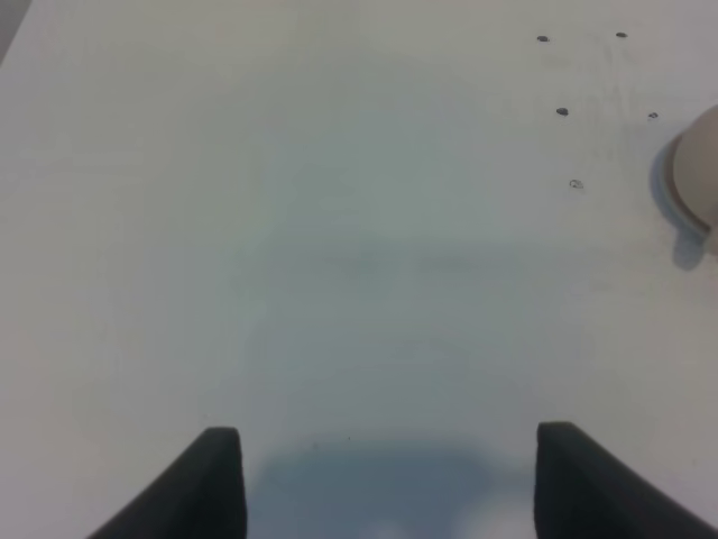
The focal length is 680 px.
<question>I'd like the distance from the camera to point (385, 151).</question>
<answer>~41.5cm.</answer>
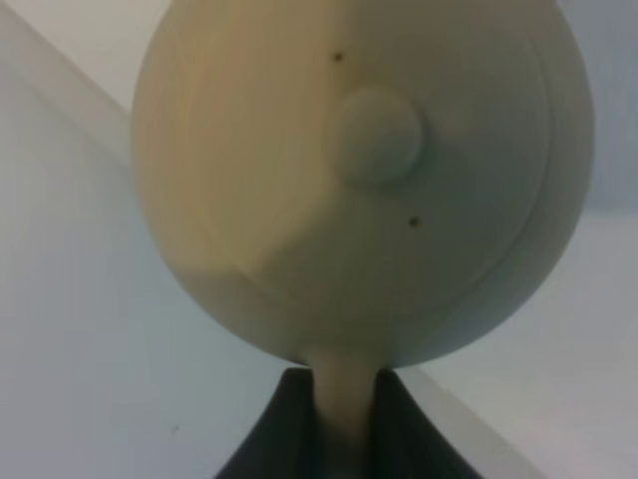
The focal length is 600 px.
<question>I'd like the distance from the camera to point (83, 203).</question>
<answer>~31.5cm.</answer>
